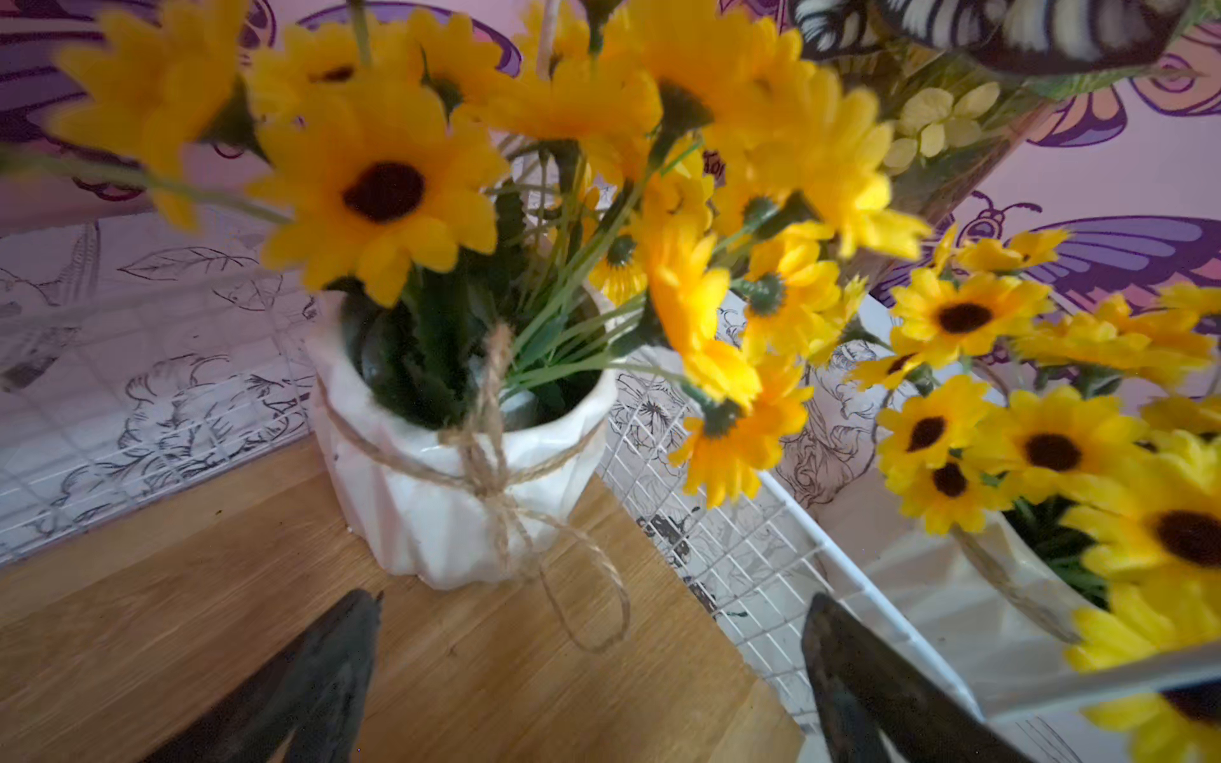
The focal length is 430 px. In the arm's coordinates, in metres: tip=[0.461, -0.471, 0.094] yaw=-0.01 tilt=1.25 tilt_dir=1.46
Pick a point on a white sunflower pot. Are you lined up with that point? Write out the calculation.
White sunflower pot: at (421, 522)
Going straight down, the gripper lands at: (536, 678)
Gap right in the image ≈ -0.042 m
Gap up in the image ≈ 0.021 m
Image right, in the arm's axes = (cos(yaw), sin(yaw)) = (cos(-0.01), sin(-0.01)) = (1.000, -0.010)
Image up, in the arm's axes = (-sin(yaw), cos(yaw)) = (0.010, 1.000)
Move = gap right × image right + gap up × image up = -0.042 × (1.000, -0.010) + 0.021 × (0.010, 1.000) = (-0.042, 0.021) m
Target = tip + move = (0.461, -0.471) + (-0.042, 0.021) = (0.419, -0.450) m
Distance to move = √((-0.042)² + 0.021²) = 0.047 m
Lined up (within 0.02 m)? 0.047 ≥ 0.02, so no
